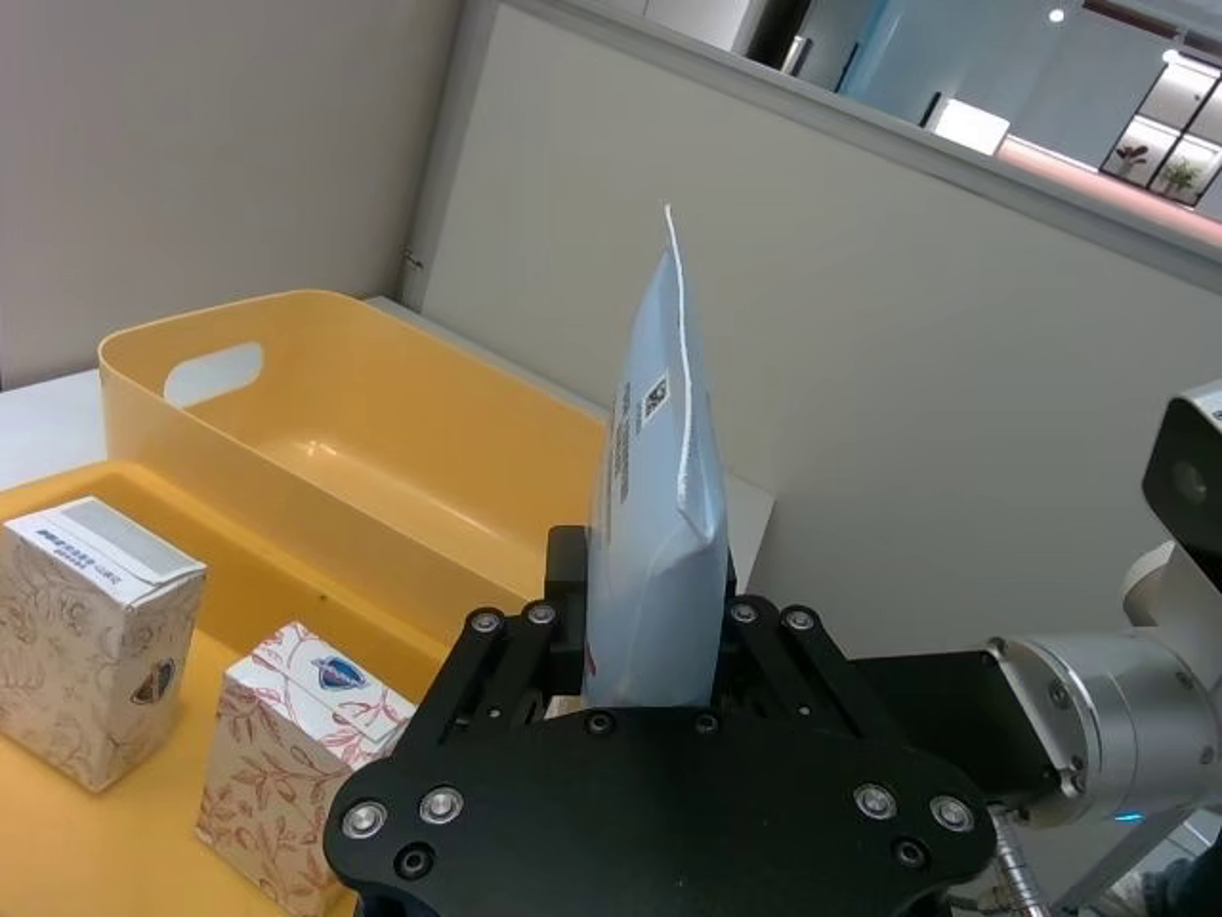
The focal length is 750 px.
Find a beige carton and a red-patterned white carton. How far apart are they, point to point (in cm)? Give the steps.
Beige carton: pixel (96, 612), depth ≈ 26.4 cm
Red-patterned white carton: pixel (296, 755), depth ≈ 25.1 cm
Offset in the image plane ≈ 9.0 cm
Depth offset = 26.4 - 25.1 = 1.3 cm
Distance = √(offset in the image plane² + depth offset²) = √(9.0² + 1.3²) = 9.1 cm
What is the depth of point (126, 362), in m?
0.39
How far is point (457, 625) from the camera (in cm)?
33.5
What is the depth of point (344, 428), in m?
0.55
